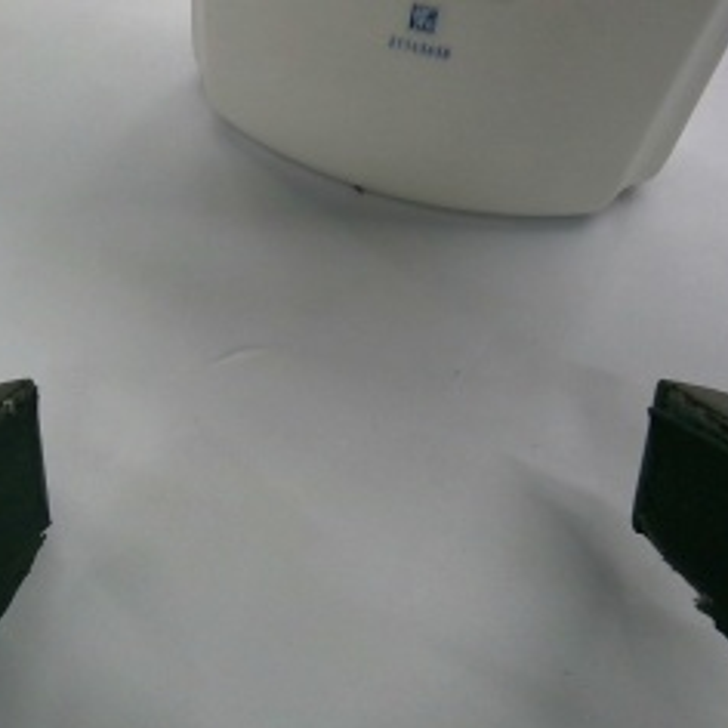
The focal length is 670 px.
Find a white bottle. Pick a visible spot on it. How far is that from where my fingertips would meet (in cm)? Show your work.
Where the fingertips would meet: pixel (332, 420), depth ≈ 11.2 cm
White bottle: pixel (501, 106), depth ≈ 11.5 cm
Ahead = object depth − fingertip depth = 11.5 − 11.2 = 0.3 cm
Right of the fingertips ≈ 2.9 cm
Down from the fingertips ≈ -5.4 cm
Straight-line distance = √(ahead² + right² + down²) = √(0.3² + 2.9² + (-5.4)²) = 6.1 cm
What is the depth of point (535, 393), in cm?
12.1
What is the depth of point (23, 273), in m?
0.133
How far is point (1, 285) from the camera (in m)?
0.132
